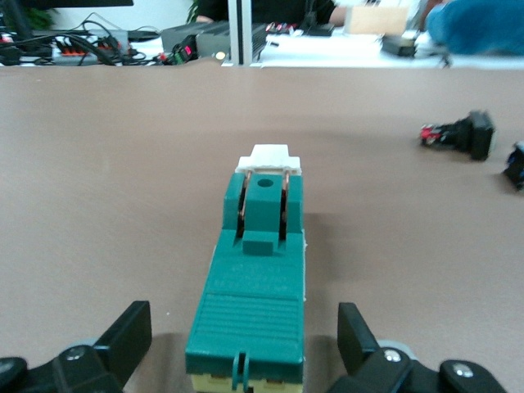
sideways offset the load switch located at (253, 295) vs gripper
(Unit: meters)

0.006 right

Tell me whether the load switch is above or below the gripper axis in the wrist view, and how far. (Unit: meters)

0.025 up

